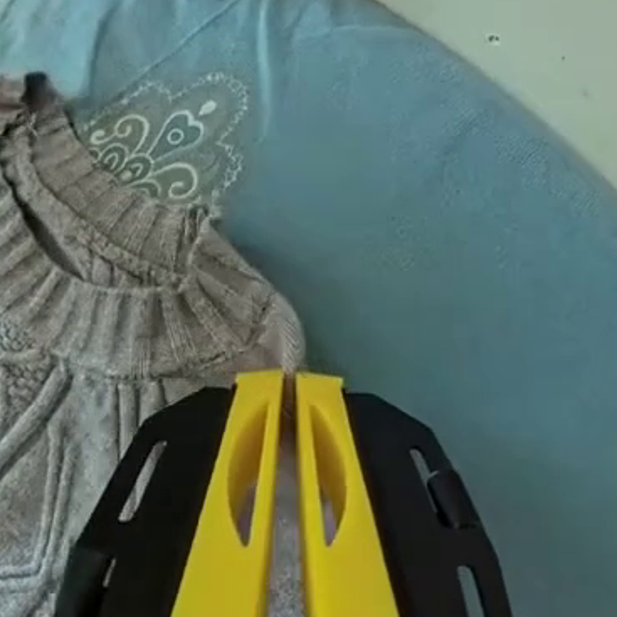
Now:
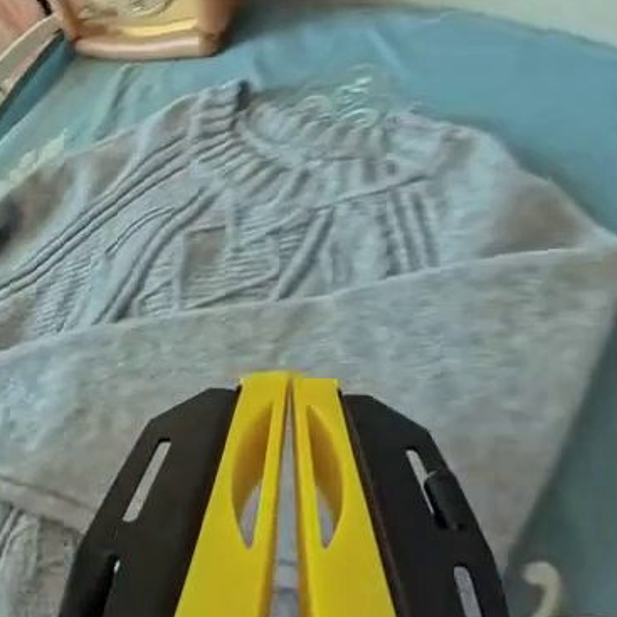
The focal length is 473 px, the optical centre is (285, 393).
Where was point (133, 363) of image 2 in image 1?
out of view
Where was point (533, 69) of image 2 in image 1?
[444, 180]
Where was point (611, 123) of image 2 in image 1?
[500, 328]
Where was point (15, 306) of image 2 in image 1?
out of view
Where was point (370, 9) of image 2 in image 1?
out of view
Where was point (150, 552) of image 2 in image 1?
on the gripper
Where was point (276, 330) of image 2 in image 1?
out of view
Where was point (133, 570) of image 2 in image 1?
on the gripper
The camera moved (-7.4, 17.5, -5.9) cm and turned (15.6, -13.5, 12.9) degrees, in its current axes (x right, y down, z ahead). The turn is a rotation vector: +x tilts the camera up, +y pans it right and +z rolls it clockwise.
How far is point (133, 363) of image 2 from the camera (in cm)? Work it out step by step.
Match in image 1: out of view, so can't triangulate
Depth by eye: about 28.3 cm
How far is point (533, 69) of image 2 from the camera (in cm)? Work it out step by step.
Match in image 1: (444, 180)
Lens distortion: too large to triangulate
Depth by eye: about 28.1 cm
